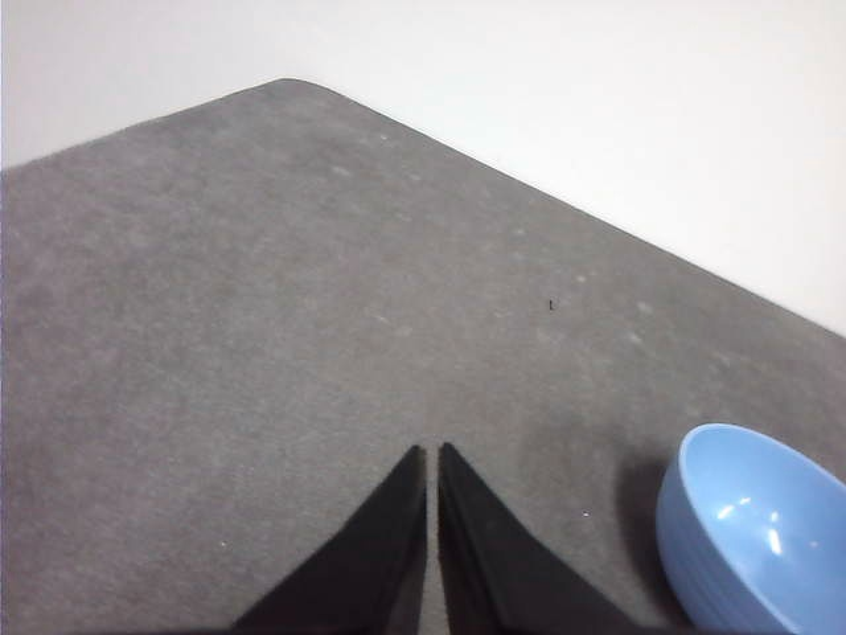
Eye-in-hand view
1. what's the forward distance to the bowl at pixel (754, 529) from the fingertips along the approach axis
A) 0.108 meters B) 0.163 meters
B
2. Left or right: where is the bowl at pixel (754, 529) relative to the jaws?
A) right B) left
A
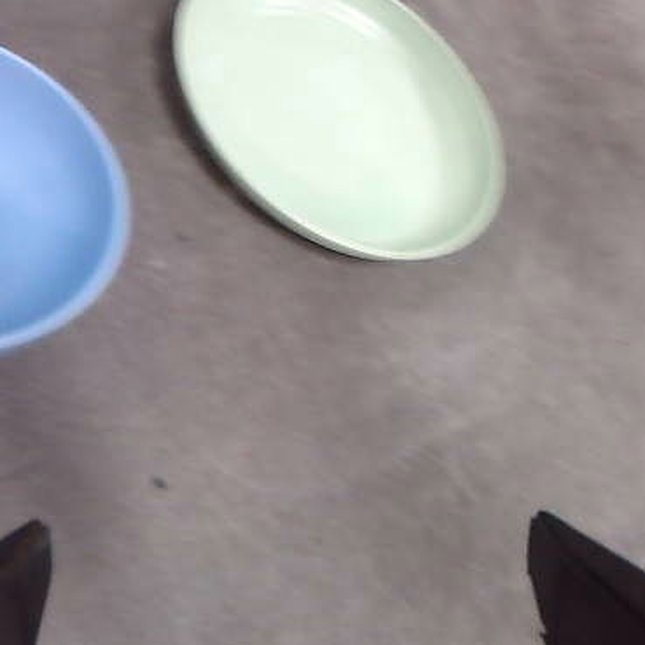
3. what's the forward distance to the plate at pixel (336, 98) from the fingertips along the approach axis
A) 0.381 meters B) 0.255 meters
A
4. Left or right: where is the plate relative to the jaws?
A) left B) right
B
